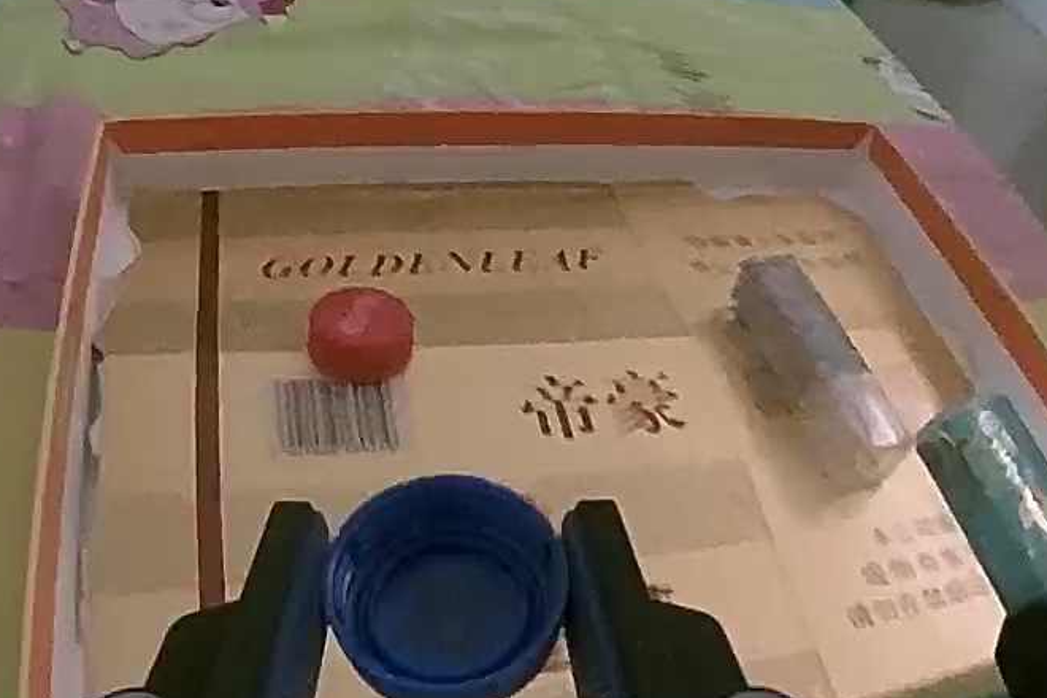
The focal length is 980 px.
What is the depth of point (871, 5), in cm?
193.1
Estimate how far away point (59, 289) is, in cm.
29.8
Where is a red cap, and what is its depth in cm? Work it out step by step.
Pixel: (362, 332)
Edges: (306, 336), (414, 336)
Size in pixels = 414 - 306 = 108 px
True size ≈ 3.0 cm
Distance = focal length * true size / size in pixels = 980 * 3.0 / 108 = 27.2 cm
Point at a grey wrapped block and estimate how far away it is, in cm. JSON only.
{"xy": [814, 373], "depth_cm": 27.5}
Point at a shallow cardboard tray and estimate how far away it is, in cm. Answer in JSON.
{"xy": [490, 132], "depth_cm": 34.5}
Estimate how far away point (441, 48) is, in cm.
44.0
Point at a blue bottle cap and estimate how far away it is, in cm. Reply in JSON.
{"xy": [449, 589], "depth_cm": 12.2}
